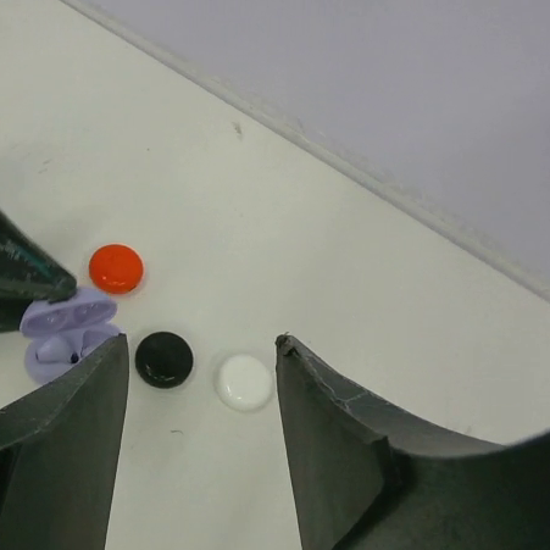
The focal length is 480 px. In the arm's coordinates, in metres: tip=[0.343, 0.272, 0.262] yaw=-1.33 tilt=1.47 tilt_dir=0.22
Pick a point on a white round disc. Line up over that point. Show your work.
White round disc: pixel (245, 381)
Going straight down, the gripper lands at: (133, 492)
Error right in the image ≈ 0.085 m
Error up in the image ≈ 0.086 m
Image right, in the arm's axes = (cos(yaw), sin(yaw)) = (cos(-1.33), sin(-1.33)) = (0.238, -0.971)
Image up, in the arm's axes = (-sin(yaw), cos(yaw)) = (0.971, 0.238)
Move = error right × image right + error up × image up = 0.085 × (0.238, -0.971) + 0.086 × (0.971, 0.238) = (0.104, -0.062) m
Target = tip + move = (0.343, 0.272) + (0.104, -0.062) = (0.447, 0.210) m
Distance to move = √(0.104² + (-0.062)²) = 0.121 m
Lined up to begin with (within 0.02 m)? 0.121 ≥ 0.02, so no
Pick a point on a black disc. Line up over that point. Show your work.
Black disc: pixel (164, 355)
Going straight down, the gripper lands at: (133, 492)
Error right in the image ≈ 0.016 m
Error up in the image ≈ 0.102 m
Image right, in the arm's axes = (cos(yaw), sin(yaw)) = (cos(-1.33), sin(-1.33)) = (0.238, -0.971)
Image up, in the arm's axes = (-sin(yaw), cos(yaw)) = (0.971, 0.238)
Move = error right × image right + error up × image up = 0.016 × (0.238, -0.971) + 0.102 × (0.971, 0.238) = (0.103, 0.009) m
Target = tip + move = (0.343, 0.272) + (0.103, 0.009) = (0.446, 0.281) m
Distance to move = √(0.103² + 0.009²) = 0.103 m
Lined up to begin with (within 0.02 m)? 0.103 ≥ 0.02, so no
